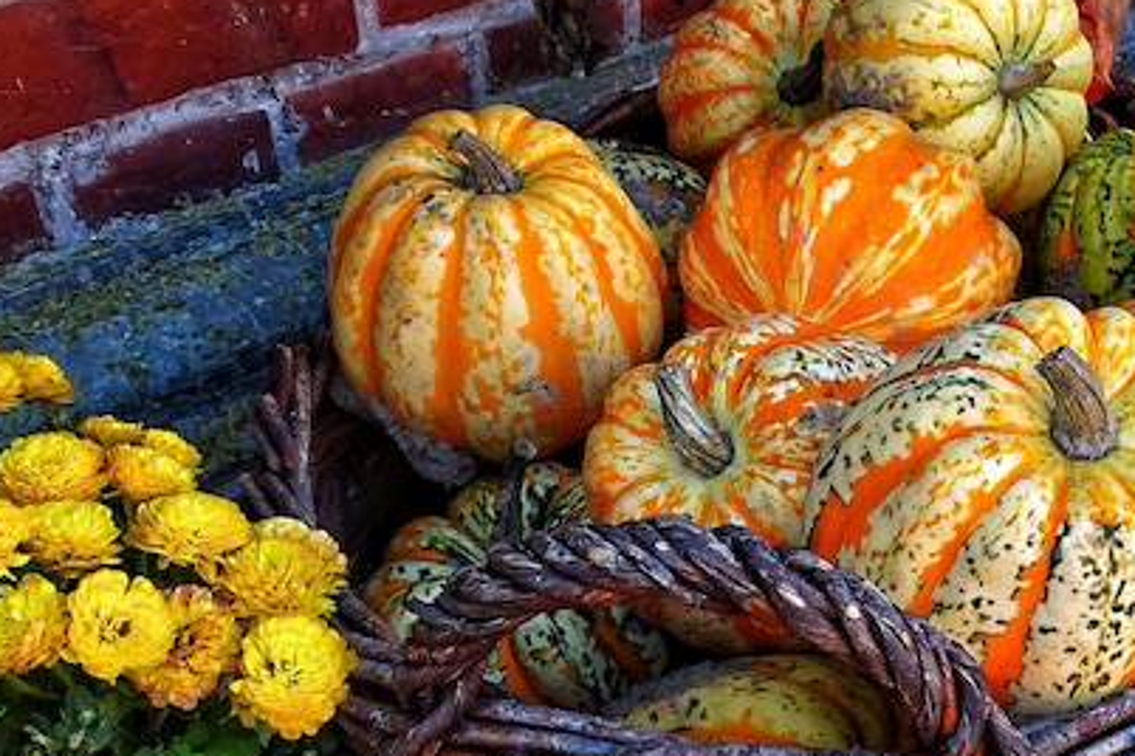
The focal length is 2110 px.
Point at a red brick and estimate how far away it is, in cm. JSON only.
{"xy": [111, 49], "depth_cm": 82.8}
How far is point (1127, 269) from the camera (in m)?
0.871
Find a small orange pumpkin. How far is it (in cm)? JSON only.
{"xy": [848, 232], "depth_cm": 80.0}
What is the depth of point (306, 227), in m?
0.903
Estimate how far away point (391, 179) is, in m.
0.806
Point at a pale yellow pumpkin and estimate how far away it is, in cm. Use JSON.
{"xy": [969, 60], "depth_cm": 85.6}
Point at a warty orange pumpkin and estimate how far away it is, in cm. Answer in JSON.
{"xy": [1048, 500], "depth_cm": 66.0}
